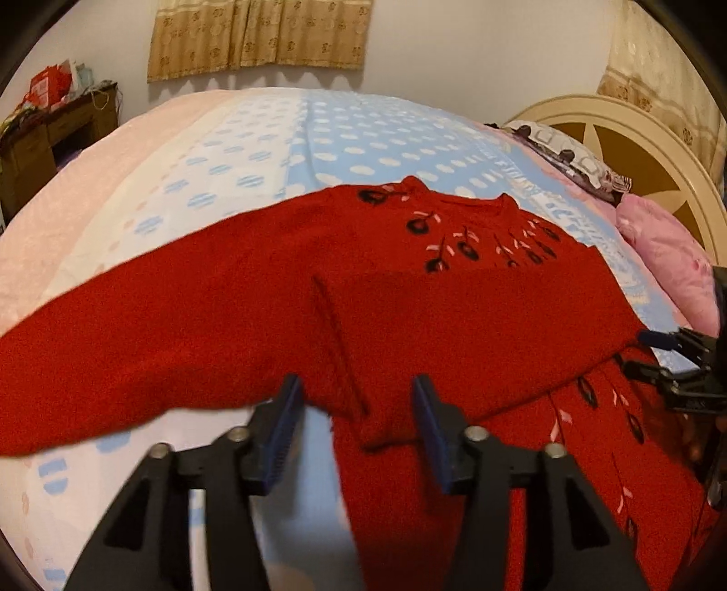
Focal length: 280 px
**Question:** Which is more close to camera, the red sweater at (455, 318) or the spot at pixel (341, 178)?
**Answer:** the red sweater at (455, 318)

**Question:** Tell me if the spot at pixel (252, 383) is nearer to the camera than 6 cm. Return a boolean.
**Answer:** false

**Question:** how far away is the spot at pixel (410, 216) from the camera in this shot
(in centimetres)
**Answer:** about 24.9 cm

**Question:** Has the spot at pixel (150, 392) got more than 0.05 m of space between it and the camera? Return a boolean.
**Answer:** true

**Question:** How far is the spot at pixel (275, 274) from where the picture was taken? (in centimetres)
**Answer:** about 17.1 cm

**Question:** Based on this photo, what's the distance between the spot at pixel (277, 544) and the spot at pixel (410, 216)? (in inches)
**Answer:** about 10.4 in

